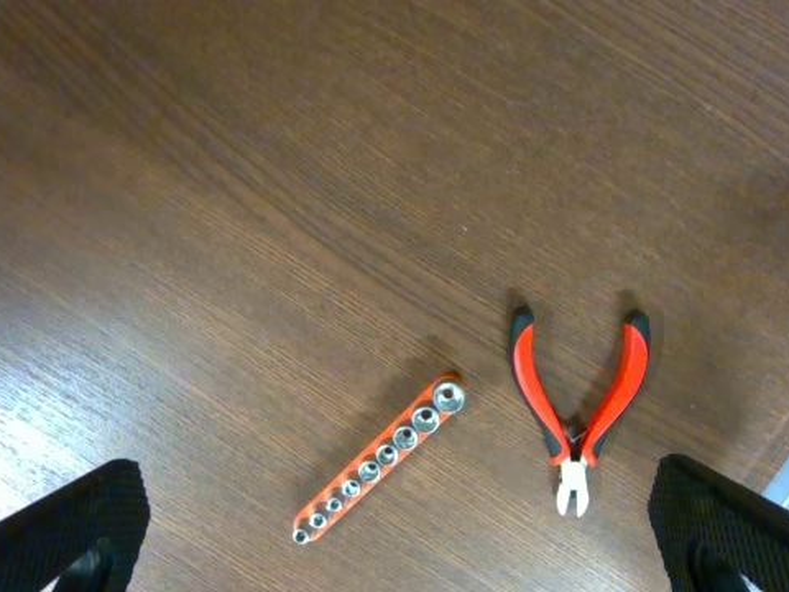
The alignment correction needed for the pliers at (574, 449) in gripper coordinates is 9.0 centimetres right and 12.0 centimetres down.
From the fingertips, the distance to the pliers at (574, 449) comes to 20.6 centimetres.
